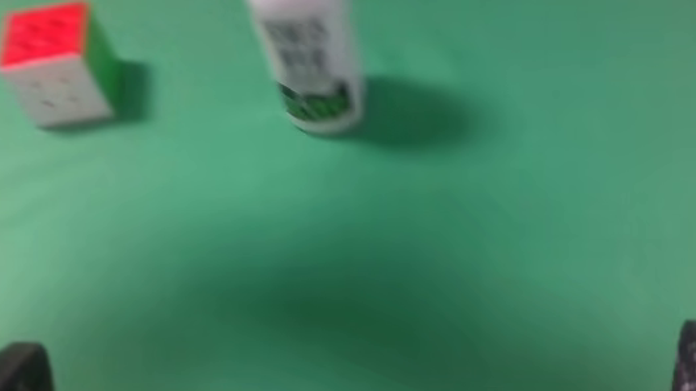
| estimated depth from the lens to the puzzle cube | 0.498 metres |
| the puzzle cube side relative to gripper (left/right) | left |
